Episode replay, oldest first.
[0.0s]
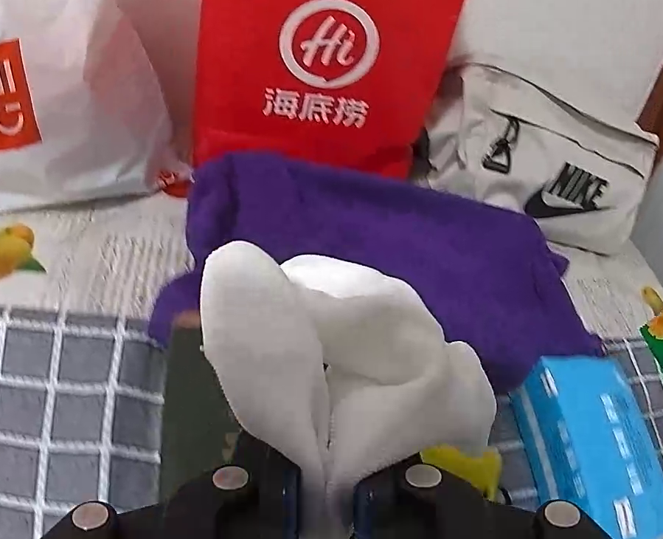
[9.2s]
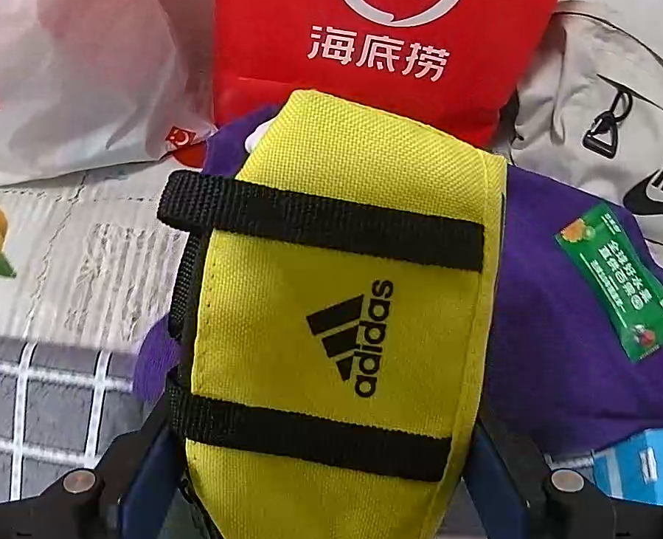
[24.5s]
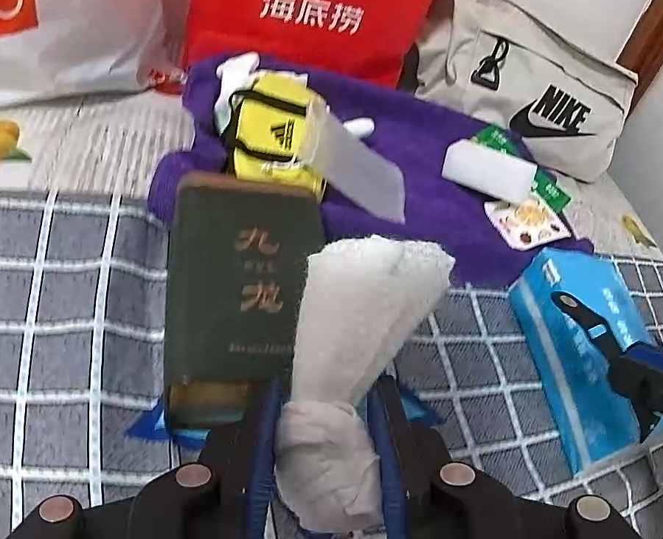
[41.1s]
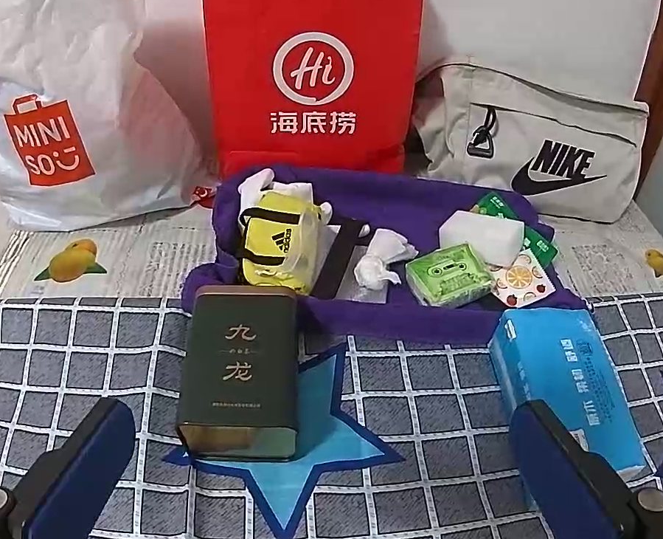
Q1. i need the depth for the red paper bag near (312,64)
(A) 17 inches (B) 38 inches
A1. (A)

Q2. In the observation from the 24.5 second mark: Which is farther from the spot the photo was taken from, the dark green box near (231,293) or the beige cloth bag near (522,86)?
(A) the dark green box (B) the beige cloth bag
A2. (B)

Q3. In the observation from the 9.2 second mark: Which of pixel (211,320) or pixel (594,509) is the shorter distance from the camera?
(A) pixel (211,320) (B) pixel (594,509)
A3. (B)

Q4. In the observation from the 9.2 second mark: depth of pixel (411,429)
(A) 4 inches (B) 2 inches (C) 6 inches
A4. (A)

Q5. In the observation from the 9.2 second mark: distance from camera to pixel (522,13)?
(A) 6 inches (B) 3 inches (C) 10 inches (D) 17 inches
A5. (C)

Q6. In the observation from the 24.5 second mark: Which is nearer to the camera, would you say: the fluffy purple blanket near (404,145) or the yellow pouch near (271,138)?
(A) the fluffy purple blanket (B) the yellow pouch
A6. (B)

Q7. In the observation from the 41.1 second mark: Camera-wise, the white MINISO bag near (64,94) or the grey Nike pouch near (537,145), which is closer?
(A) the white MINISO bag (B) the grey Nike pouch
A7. (A)

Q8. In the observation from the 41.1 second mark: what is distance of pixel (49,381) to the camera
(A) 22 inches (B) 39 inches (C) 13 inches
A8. (C)

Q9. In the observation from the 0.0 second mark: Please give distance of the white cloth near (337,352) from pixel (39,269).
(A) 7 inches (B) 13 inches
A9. (B)

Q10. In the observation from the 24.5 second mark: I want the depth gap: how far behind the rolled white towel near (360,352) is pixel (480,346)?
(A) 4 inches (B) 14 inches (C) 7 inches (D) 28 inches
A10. (C)

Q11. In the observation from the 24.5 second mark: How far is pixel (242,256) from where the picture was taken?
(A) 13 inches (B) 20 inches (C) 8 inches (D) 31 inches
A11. (C)

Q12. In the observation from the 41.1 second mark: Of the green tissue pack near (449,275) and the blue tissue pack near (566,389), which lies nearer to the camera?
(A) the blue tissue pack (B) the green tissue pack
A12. (A)

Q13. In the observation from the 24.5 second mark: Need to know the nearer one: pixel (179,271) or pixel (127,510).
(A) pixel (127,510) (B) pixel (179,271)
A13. (A)

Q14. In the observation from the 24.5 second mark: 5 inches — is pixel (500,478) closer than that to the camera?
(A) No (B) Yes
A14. (A)

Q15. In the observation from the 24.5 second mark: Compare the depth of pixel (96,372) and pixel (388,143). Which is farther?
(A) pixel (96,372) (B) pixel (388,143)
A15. (B)

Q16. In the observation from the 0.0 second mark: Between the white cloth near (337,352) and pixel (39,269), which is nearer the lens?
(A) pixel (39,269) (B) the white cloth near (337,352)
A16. (B)

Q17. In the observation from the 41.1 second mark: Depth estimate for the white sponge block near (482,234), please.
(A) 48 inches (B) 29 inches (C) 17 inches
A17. (C)

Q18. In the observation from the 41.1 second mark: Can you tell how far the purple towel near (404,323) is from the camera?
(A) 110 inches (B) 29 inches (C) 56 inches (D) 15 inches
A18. (D)

